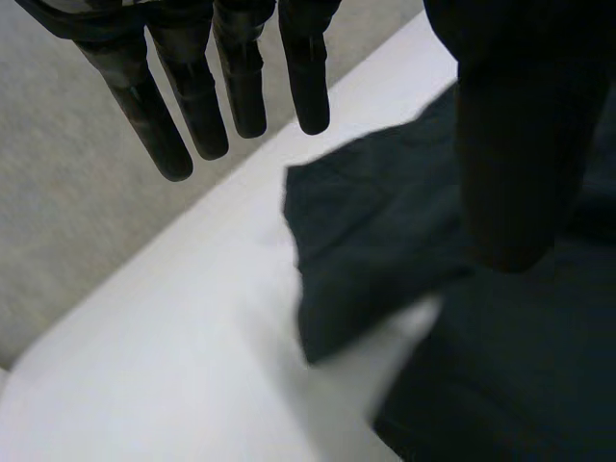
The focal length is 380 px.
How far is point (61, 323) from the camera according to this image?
61.3cm

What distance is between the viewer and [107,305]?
22.48 inches

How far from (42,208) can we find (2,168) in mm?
73

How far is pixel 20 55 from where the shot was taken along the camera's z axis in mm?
512

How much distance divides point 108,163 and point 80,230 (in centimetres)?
11.8

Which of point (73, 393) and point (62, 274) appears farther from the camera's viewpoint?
point (62, 274)

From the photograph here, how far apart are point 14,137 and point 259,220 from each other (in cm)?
37.2

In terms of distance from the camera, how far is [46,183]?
56.5cm

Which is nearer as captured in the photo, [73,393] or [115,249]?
[73,393]

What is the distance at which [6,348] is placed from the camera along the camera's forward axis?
1.968 feet

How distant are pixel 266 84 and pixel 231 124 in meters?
0.098

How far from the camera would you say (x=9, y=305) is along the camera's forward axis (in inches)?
23.07

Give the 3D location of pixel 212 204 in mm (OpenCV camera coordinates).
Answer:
(-162, -50, 635)

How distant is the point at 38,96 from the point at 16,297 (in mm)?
310

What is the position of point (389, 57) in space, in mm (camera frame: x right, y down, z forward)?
(151, -332, 705)

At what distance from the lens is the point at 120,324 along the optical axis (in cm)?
50.5

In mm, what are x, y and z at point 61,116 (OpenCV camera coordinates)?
(-366, -173, 552)

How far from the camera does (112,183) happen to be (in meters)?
0.608

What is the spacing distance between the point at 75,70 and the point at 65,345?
0.402m

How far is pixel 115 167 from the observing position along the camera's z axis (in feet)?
1.983
